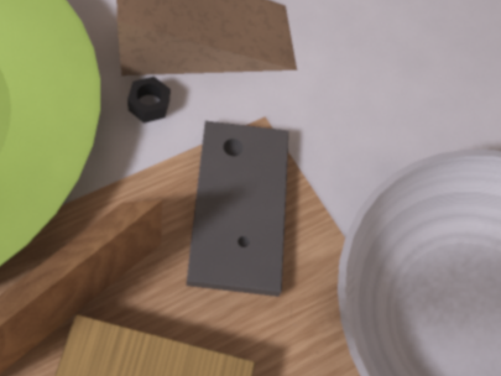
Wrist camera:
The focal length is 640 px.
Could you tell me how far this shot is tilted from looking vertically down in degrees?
27
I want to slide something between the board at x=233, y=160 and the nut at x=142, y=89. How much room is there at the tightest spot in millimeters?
20
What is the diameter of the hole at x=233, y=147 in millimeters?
10
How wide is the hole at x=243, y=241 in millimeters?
5
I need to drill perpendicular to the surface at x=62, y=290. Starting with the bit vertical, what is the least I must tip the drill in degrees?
90
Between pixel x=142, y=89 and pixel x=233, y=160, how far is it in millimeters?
59
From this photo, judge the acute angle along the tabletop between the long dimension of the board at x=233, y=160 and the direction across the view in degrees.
86
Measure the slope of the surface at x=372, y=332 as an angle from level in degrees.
38
